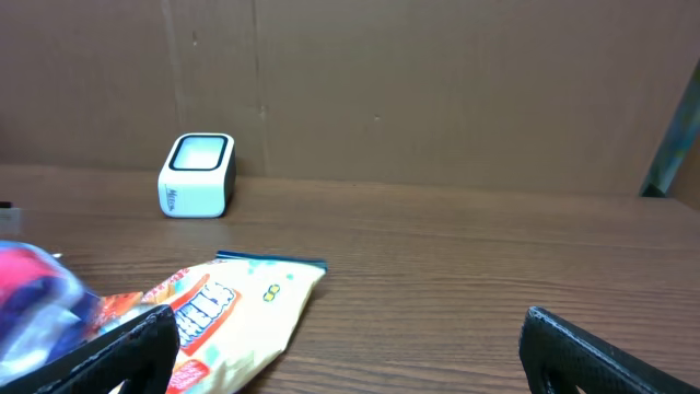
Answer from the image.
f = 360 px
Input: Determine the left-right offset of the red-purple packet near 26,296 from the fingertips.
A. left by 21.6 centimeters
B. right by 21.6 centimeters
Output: A
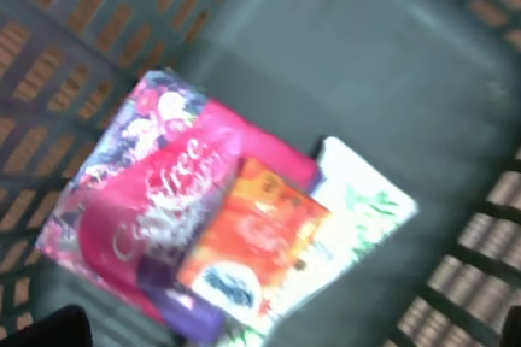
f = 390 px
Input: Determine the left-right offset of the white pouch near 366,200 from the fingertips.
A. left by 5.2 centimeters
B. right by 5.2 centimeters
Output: B
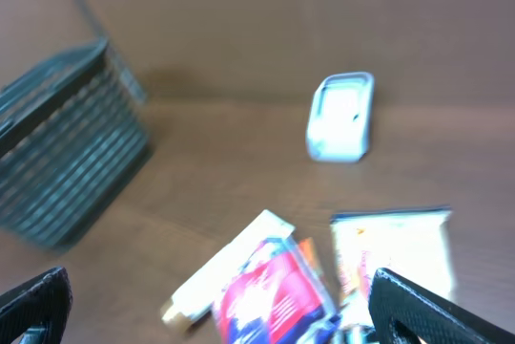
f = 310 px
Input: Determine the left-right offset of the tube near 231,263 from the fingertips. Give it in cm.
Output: right by 1.6 centimeters
